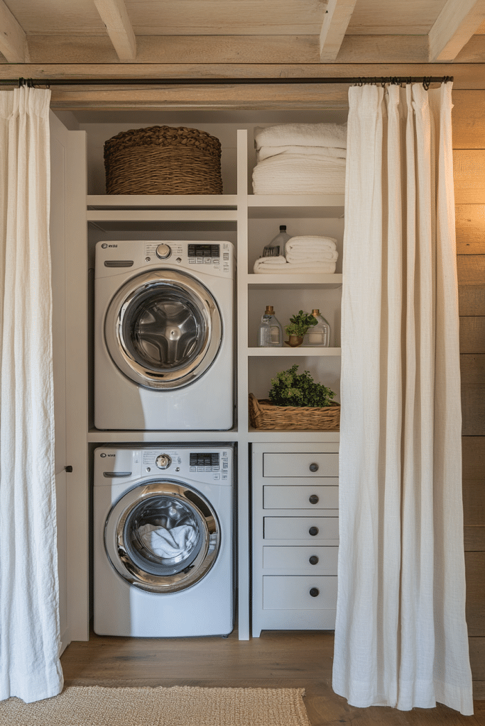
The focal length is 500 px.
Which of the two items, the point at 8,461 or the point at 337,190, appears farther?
the point at 337,190

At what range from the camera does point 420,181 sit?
1.71m

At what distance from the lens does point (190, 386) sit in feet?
6.88

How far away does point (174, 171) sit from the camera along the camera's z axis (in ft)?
6.88

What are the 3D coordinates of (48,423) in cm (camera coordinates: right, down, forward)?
(-68, 21, 176)

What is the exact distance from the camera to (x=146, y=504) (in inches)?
83.4

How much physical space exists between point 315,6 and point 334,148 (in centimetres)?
50

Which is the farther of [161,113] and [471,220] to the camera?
[161,113]

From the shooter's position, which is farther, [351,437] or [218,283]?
[218,283]

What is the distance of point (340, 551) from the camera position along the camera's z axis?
1.71m

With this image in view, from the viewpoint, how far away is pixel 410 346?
1694mm

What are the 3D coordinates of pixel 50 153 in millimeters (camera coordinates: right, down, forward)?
(-691, -753, 1811)

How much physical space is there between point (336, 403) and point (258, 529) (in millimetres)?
666

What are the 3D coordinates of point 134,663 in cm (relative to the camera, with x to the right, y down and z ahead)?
(-42, 119, 198)

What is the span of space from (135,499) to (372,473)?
3.23 ft

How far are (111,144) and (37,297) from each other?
0.83 m

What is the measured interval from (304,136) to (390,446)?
1298mm

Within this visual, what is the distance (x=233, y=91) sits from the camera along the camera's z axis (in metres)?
1.94

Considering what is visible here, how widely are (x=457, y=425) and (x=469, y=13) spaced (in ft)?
4.35

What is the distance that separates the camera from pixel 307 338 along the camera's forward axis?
93.7 inches

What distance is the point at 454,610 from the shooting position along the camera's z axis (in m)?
1.68
